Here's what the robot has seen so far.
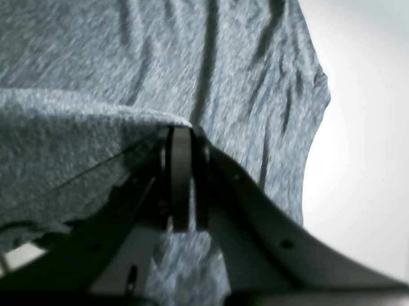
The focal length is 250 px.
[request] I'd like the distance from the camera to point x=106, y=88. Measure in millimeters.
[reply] 205 millimetres
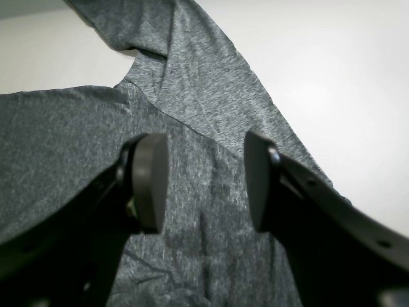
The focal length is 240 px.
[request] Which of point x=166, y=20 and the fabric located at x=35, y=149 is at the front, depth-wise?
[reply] the fabric located at x=35, y=149
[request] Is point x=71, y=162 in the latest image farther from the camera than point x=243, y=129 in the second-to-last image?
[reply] yep
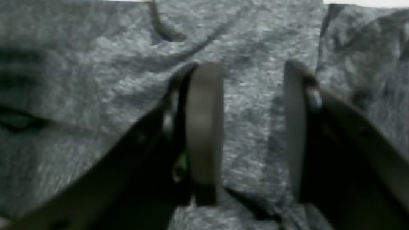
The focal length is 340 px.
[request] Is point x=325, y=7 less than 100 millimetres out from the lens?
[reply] nope
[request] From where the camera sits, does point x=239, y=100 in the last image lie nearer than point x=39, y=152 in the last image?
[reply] yep
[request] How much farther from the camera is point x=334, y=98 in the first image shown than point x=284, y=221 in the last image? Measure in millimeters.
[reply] 52 millimetres
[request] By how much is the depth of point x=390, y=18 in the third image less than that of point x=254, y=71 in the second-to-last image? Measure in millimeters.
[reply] 93 millimetres
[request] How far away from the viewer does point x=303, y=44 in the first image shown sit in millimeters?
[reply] 281 millimetres
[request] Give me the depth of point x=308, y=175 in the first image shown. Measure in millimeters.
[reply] 250 millimetres
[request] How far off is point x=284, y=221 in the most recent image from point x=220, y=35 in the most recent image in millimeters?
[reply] 150 millimetres
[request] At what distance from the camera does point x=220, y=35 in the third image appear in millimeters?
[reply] 270 millimetres
